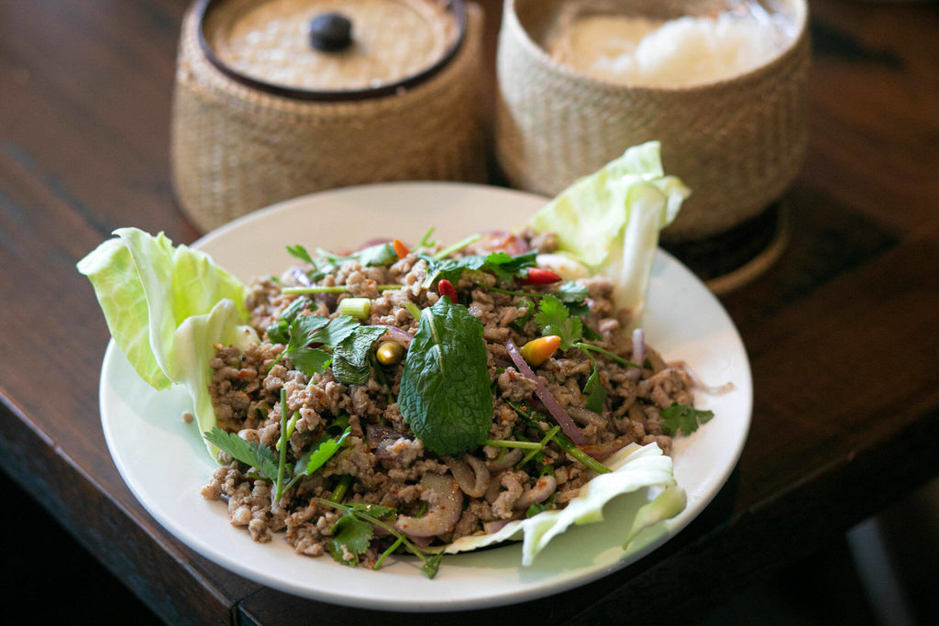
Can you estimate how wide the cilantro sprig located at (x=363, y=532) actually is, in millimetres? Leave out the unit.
23
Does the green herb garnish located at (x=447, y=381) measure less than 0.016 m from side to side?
no
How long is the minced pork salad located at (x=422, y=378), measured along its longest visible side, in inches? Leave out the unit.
8.3
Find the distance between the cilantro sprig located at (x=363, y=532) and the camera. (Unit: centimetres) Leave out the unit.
46.9
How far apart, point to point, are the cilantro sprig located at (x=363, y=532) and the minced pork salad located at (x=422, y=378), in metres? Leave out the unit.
0.060
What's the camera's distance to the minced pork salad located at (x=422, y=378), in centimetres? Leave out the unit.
47.8
